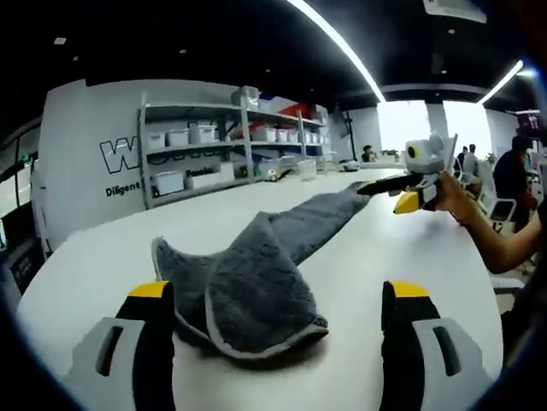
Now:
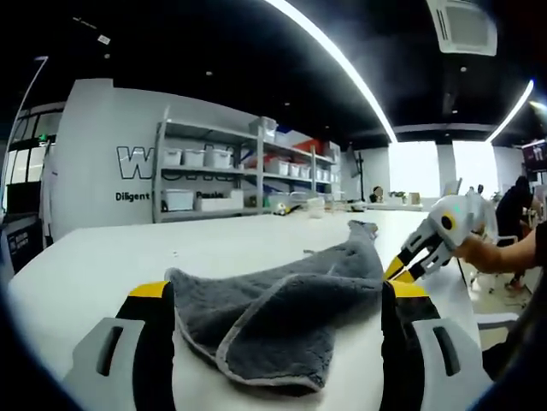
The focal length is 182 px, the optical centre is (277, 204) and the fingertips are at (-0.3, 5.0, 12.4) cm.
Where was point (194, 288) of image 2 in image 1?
[178, 264]
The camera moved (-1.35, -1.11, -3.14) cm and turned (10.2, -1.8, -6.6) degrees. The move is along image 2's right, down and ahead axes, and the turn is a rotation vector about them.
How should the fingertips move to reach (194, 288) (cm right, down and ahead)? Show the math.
In image 1: (178, 264)
Lens distortion: too large to triangulate
Depth by eye ≈ 21.6 cm
Right of the camera ≈ -11.6 cm
Down from the camera ≈ 11.6 cm
From the fingertips = (right, down, depth) − fingertips = (-11.6, 11.6, 21.6) − (-0.3, 5.0, 12.4) = (-11.3, 6.6, 9.2) cm
Between the fingers? no
